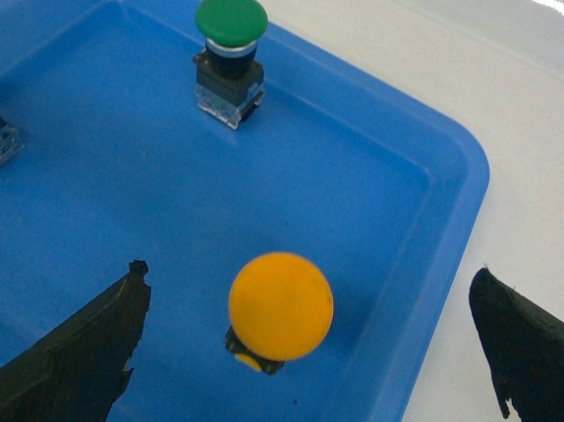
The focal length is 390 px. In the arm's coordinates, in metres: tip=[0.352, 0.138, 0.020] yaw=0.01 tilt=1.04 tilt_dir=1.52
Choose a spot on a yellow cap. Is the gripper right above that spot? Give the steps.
Yellow cap: pixel (279, 305)
Spot straight below the gripper: (286, 316)
Gap right in the picture ≈ -0.003 m
Gap up in the picture ≈ 0.003 m
Picture right, in the arm's axes = (cos(yaw), sin(yaw)) = (cos(0.01), sin(0.01)) = (1.000, 0.010)
Picture up, in the arm's axes = (-sin(yaw), cos(yaw)) = (-0.010, 1.000)
Move = gap right × picture right + gap up × picture up = -0.003 × (1.000, 0.010) + 0.003 × (-0.010, 1.000) = (-0.003, 0.003) m
New position = tip + move = (0.352, 0.138) + (-0.003, 0.003) = (0.349, 0.141) m
Length of the move = √((-0.003)² + 0.003²) = 0.004 m
Lined up (within 0.02 m)? 0.004 < 0.02, so yes
